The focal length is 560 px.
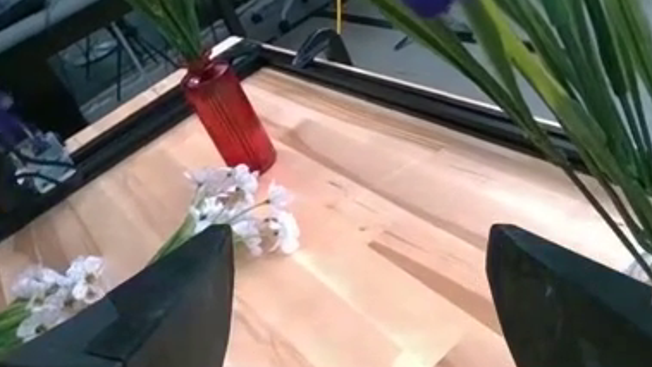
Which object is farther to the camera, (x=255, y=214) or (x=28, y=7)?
(x=28, y=7)

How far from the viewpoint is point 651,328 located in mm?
67

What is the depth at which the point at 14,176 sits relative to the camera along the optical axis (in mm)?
668

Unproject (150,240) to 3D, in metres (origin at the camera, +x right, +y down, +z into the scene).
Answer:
(-0.171, 0.055, 0.546)

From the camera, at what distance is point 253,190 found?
52.5 cm

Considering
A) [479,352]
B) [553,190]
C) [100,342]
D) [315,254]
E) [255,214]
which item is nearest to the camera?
[100,342]

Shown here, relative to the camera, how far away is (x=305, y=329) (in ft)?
1.28

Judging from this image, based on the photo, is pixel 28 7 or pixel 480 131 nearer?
pixel 480 131

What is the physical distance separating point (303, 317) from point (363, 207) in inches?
4.40

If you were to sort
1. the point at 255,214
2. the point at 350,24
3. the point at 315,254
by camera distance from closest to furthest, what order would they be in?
1. the point at 315,254
2. the point at 255,214
3. the point at 350,24

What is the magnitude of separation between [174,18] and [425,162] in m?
0.25

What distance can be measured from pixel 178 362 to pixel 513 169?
0.40 metres

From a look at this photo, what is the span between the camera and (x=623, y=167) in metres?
0.16

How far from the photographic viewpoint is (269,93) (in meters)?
0.70

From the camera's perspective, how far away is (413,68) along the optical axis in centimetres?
247.7

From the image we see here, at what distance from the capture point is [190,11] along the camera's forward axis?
0.48 metres

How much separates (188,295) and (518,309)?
0.05 m

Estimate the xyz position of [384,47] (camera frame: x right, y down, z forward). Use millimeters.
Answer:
(290, -675, 2738)

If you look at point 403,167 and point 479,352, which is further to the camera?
point 403,167

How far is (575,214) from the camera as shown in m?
0.38

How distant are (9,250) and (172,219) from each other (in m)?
0.23

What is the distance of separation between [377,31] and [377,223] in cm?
262.5

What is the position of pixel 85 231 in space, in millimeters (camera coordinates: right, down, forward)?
(-263, 52, 608)
